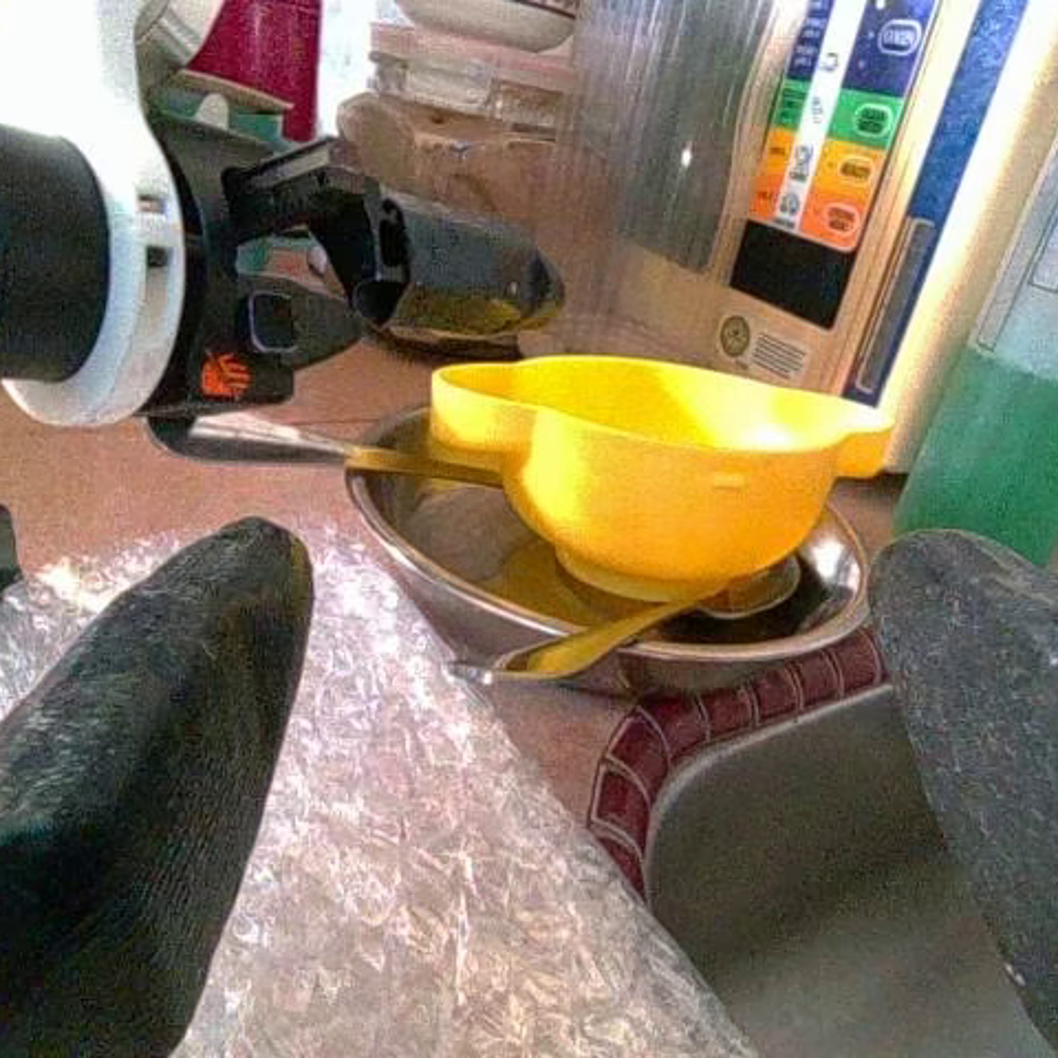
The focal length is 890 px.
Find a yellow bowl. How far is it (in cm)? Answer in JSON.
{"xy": [673, 479], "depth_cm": 23.9}
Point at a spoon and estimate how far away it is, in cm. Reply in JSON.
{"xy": [217, 439], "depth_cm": 22.1}
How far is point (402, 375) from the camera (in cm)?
43.8
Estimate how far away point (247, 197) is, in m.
0.185
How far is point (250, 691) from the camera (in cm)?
8.0
